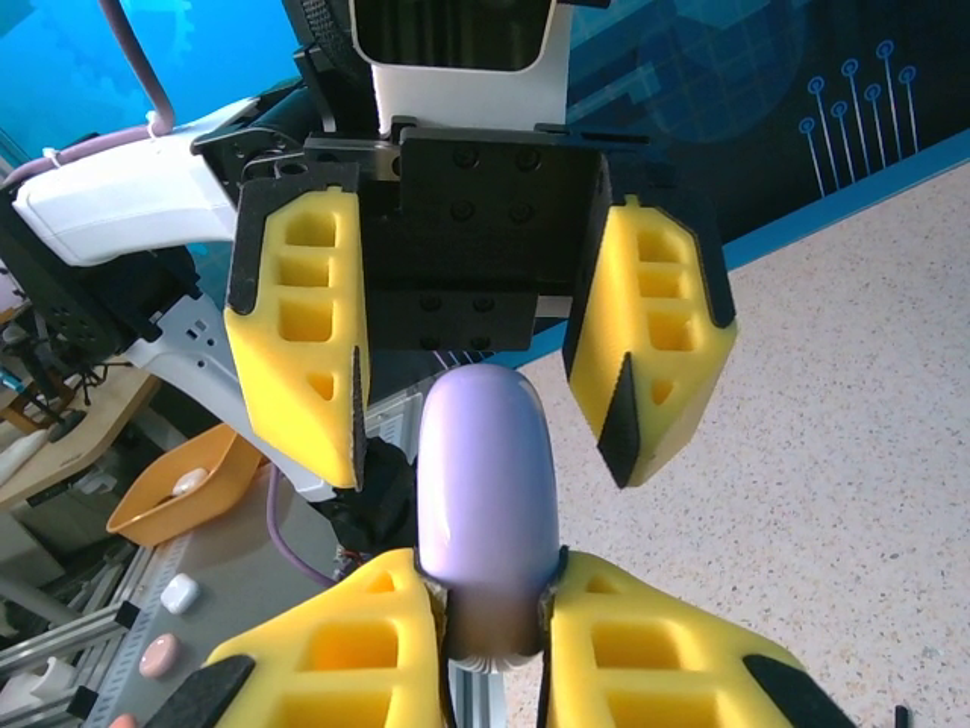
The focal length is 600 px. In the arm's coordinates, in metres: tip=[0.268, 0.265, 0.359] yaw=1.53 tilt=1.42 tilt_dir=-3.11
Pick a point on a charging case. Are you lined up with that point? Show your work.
Charging case: pixel (488, 472)
Where the gripper would land, going straight down: (496, 590)
Gap right in the image ≈ 0.011 m
Gap up in the image ≈ 0.000 m
Image right, in the arm's axes = (cos(yaw), sin(yaw)) = (cos(1.53), sin(1.53)) = (0.041, 0.999)
Image up, in the arm's axes = (-sin(yaw), cos(yaw)) = (-0.999, 0.041)
Move = gap right × image right + gap up × image up = 0.011 × (0.041, 0.999) + 0.000 × (-0.999, 0.041) = (0.000, 0.011) m
New position = tip + move = (0.268, 0.265) + (0.000, 0.011) = (0.268, 0.276) m
Distance to move = √(0.000² + 0.011²) = 0.011 m
Lined up (within 0.02 m)? 0.011 < 0.02, so yes
